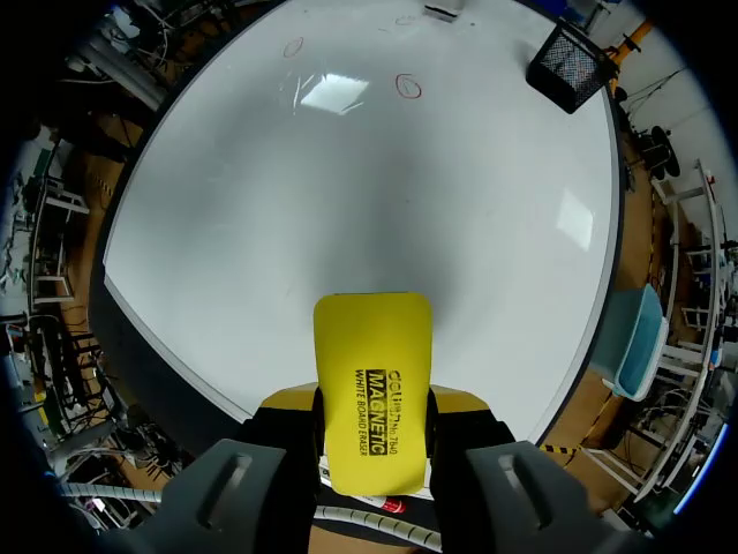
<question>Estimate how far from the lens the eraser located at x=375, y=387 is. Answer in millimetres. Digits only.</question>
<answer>89</answer>
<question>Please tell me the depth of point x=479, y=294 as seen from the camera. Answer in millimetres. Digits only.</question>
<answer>170</answer>
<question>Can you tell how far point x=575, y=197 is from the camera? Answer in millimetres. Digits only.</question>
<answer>169</answer>
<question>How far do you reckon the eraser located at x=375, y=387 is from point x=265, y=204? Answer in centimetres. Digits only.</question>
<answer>16.0</answer>
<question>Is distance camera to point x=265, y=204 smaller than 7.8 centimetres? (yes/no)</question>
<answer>No.</answer>
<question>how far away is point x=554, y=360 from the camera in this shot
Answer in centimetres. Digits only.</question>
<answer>16.9</answer>
